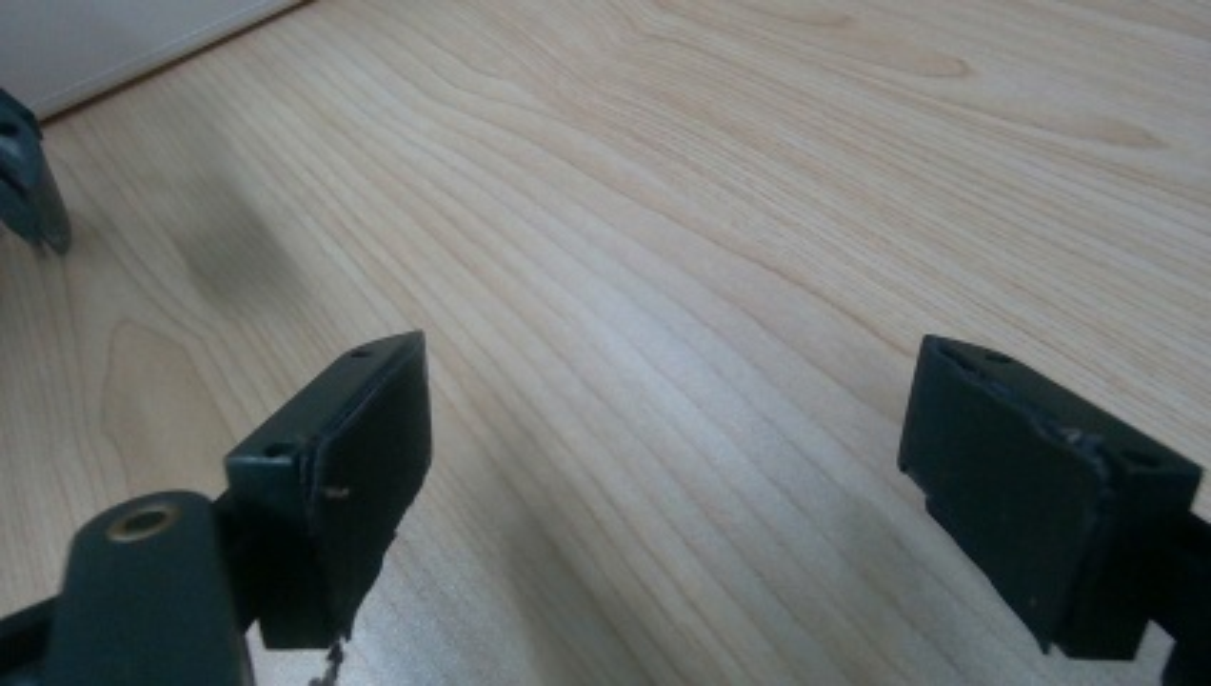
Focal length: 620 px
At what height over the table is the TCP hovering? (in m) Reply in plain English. The tips are 0.02 m up.
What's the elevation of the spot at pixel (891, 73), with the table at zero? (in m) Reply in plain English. Its height is 0.00 m.
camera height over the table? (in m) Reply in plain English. It's 0.12 m up.
